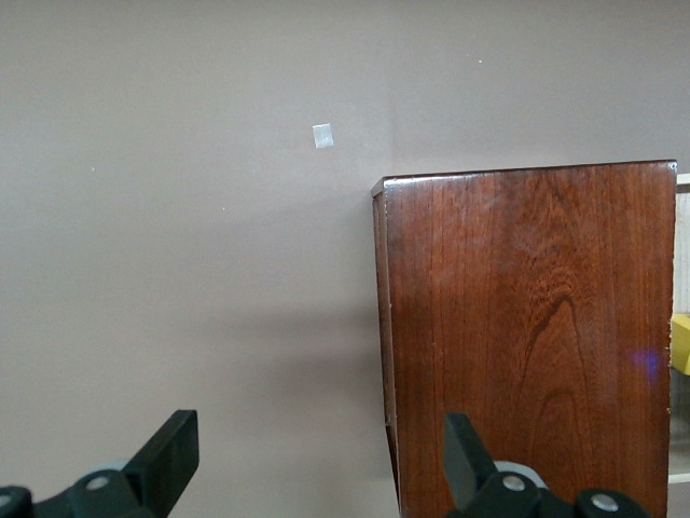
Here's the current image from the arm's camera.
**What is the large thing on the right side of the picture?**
It is a reddish-brown wooden piece that looks like the side of a cabinet.

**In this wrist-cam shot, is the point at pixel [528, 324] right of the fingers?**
yes

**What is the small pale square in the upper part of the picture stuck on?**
On the grey wall

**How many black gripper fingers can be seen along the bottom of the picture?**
There are two black gripper fingers.

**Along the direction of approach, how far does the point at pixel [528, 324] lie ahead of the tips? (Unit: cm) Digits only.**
21

